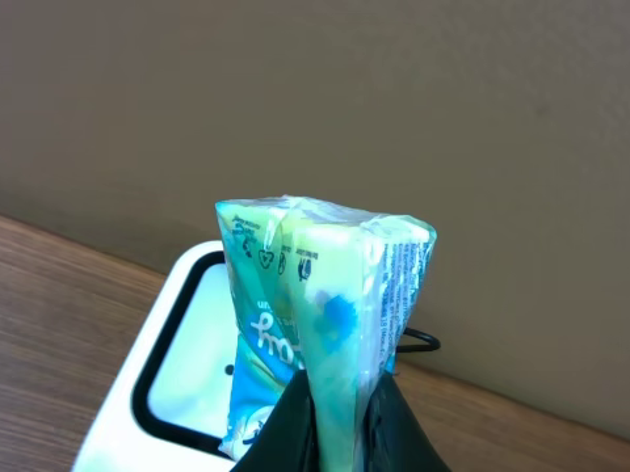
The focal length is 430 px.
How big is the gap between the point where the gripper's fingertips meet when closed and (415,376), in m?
0.248

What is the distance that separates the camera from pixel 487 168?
8.80 inches

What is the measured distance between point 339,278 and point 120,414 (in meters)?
0.137

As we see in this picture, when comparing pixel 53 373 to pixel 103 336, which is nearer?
pixel 53 373

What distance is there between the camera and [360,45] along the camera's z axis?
0.196 m

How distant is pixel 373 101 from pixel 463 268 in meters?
0.124

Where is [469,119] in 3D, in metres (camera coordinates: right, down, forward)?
(0.078, -0.059, 0.209)

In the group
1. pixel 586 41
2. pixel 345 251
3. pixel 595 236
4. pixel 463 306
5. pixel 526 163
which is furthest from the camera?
pixel 463 306

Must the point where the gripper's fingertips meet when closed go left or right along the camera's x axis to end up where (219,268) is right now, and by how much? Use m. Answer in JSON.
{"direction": "left", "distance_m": 0.051}

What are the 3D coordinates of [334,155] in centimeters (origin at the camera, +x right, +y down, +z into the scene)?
(1.1, -4.4, 23.3)

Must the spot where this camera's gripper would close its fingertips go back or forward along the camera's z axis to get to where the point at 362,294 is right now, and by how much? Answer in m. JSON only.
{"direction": "back", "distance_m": 0.020}

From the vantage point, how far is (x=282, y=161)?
0.240 meters

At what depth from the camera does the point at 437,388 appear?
1.050ft

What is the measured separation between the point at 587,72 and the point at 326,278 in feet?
0.611

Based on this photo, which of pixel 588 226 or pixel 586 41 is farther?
pixel 588 226

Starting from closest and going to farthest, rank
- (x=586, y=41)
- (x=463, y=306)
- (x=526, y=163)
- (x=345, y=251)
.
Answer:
1. (x=345, y=251)
2. (x=586, y=41)
3. (x=526, y=163)
4. (x=463, y=306)

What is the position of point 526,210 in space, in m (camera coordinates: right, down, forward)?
(0.122, -0.015, 0.236)

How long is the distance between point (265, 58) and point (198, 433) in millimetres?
170

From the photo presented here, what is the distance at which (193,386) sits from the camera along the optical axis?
0.181 metres

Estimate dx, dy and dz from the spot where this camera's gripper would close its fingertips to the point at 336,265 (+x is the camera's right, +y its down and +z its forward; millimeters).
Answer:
(-2, -30, -20)

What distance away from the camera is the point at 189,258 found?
206 millimetres

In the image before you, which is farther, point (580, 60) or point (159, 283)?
point (159, 283)

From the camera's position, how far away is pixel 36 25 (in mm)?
213

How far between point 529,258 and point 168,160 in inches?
8.87

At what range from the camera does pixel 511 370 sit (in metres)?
0.325

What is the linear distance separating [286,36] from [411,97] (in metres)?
0.066

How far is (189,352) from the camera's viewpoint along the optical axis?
18.6 cm
